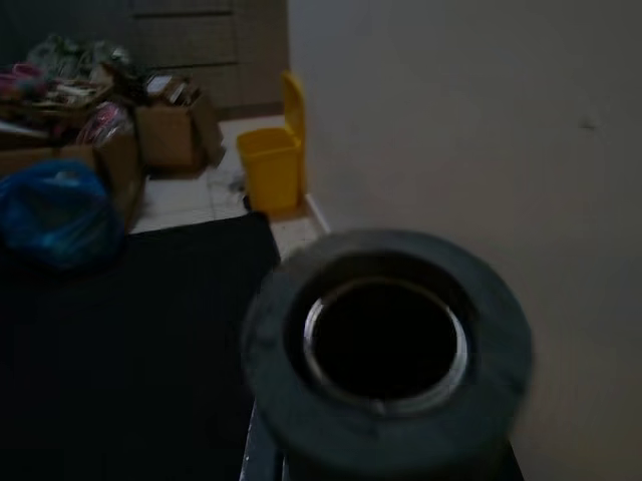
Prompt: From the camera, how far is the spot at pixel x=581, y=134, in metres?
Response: The camera is 0.379 m from the spot at pixel x=581, y=134.

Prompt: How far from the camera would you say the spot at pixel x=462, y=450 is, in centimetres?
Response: That's 6.0 cm.

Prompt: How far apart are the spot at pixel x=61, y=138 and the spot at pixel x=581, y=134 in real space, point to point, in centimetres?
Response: Close to 138.9 cm.

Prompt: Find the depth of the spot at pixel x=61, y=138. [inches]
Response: The depth is 49.9 in.

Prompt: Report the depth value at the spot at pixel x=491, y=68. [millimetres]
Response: Approximately 474 mm.

